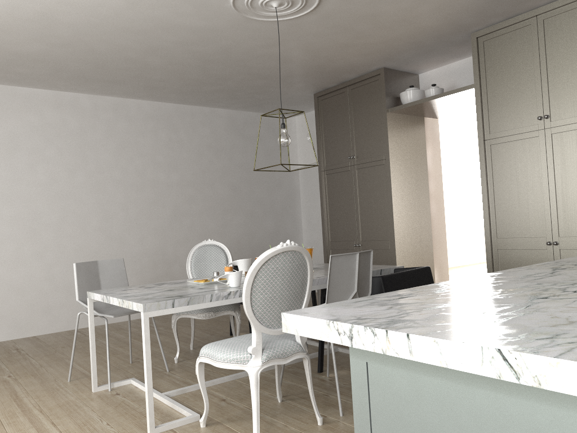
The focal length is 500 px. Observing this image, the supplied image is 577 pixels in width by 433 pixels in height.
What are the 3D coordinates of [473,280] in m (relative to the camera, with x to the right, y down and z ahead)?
(0.47, 0.16, 1.26)

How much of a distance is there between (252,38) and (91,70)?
5.13ft

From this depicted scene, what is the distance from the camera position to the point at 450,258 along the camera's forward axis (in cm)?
876

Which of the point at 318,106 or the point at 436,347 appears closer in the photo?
the point at 436,347

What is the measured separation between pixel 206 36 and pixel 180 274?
9.22 ft

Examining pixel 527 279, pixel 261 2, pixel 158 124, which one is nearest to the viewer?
pixel 527 279

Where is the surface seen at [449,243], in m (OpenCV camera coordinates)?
(2.82, 0.48, 8.76)

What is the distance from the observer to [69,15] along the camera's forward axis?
3.32 m

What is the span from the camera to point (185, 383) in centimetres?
296

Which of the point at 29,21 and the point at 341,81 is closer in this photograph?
the point at 29,21

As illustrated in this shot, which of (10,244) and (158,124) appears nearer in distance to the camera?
(10,244)

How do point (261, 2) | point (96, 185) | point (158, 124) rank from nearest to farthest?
1. point (261, 2)
2. point (96, 185)
3. point (158, 124)

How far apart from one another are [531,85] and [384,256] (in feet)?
6.67

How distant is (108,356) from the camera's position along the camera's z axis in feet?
9.63

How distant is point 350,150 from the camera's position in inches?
208

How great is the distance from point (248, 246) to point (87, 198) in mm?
2008

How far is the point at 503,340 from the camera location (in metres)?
0.64

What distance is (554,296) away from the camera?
945 mm

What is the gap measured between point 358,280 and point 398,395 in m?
1.71

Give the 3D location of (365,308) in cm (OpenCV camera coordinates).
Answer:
(15, 17, 95)

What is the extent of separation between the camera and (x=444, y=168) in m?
8.79

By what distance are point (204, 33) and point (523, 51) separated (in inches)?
95.0

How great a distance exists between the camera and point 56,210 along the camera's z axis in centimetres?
491
